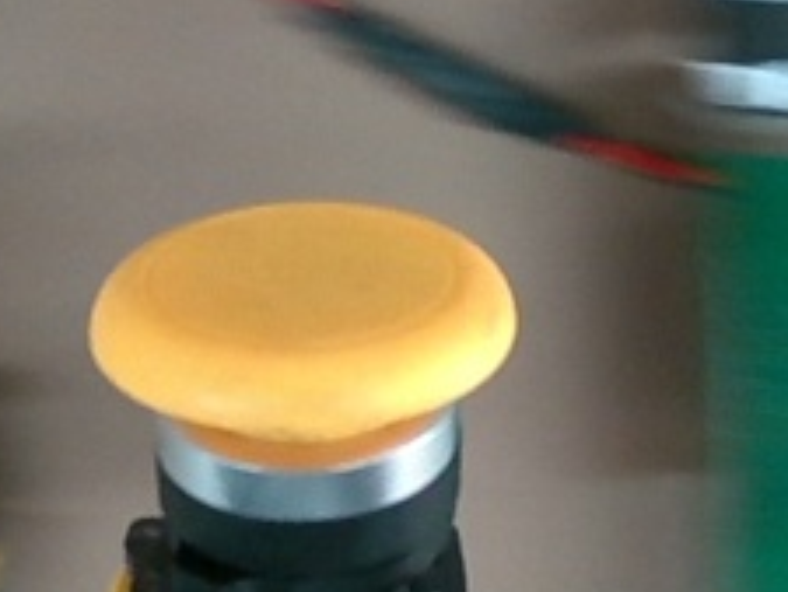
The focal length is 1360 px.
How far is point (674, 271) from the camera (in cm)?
29.1
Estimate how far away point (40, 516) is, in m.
0.302
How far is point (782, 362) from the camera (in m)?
0.224
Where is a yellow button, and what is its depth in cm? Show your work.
Location: (292, 327)
Opposite edges: (92, 332), (513, 332)
Apparent size = 513 - 92 = 421 px
True size ≈ 3.7 cm
Depth = focal length · true size / apparent size = 1360 · 3.7 / 421 = 12.0 cm
